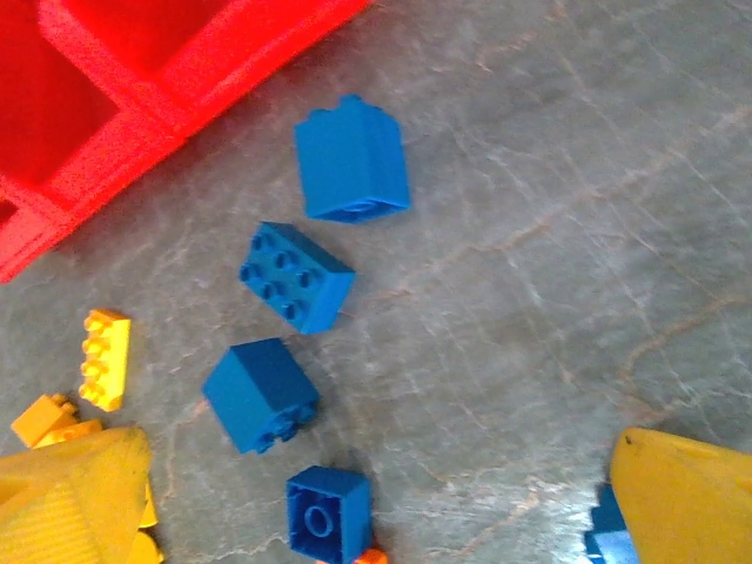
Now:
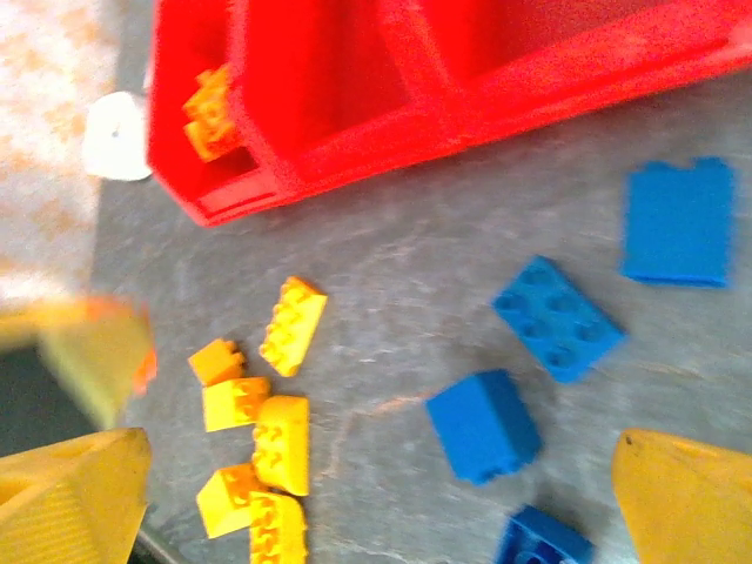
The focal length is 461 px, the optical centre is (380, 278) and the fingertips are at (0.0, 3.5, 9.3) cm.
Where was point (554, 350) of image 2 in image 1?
[287, 305]
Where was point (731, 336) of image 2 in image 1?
[422, 249]
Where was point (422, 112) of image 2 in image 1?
[128, 113]
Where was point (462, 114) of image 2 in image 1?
[160, 107]
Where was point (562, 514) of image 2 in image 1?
[346, 456]
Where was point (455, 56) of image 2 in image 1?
[133, 54]
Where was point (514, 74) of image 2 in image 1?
[185, 58]
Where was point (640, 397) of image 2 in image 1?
[376, 326]
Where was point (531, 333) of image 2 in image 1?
[269, 294]
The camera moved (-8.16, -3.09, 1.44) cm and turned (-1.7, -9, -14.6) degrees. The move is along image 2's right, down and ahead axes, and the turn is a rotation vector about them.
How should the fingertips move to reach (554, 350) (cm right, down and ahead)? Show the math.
In image 1: (287, 305)
Lens distortion: small
Without the rotation = (287, 305) rotated by (1.7, 9, 14.6) degrees = (358, 276)
Disparity in x = 358 - 554 = -196 px
Pixels from centre = 358 - 380 = -22 px
Depth = (focal length * move right - pixels from centre * move ahead) / disparity = (461 * (-8.16) - (-22) * 1.44) / (-196) = (-3761.76 - (-31.68)) / (-196) = -3730.08 / (-196) = 19.0 cm
Right of the camera = (x - centre x) * depth / focal length = (554 - 380) * 19.0 / 461 = 7.2 cm
Down from the camera = (y - centre y) * depth / focal length = (350 - 278) * 19.0 / 461 = 3.0 cm
Offset = (right, down, depth) - fingertips = (7.2, 3.0, 19.0) - (0.0, 3.5, 9.3) = (7.2, -0.5, 9.7) cm
Would the fingertips close on that exact spot? no
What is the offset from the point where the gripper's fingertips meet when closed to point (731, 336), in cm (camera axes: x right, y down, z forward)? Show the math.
In image 1: (422, 249)
Lens distortion: small
Without the rotation = (422, 249) rotated by (1.7, 9, 14.6) degrees = (504, 256)
Disparity in x = 504 - 731 = -227 px
Pixels from centre = 504 - 380 = 124 px
Depth = (focal length * move right - pixels from centre * move ahead) / disparity = (461 * (-8.16) - 124 * 1.44) / (-227) = (-3761.76 - 178.56) / (-227) = -3940.32 / (-227) = 17.4 cm
Right of the camera ≈ 13.4 cm
Down from the camera ≈ 2.2 cm
Offset = (right, down, depth) - fingertips = (13.4, 2.2, 17.4) - (0.0, 3.5, 9.3) = (13.4, -1.3, 8.1) cm
Would the fingertips close on that exact spot? no
